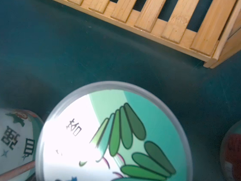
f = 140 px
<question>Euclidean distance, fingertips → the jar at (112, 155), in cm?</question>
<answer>The fingertips are 3.2 cm from the jar at (112, 155).</answer>
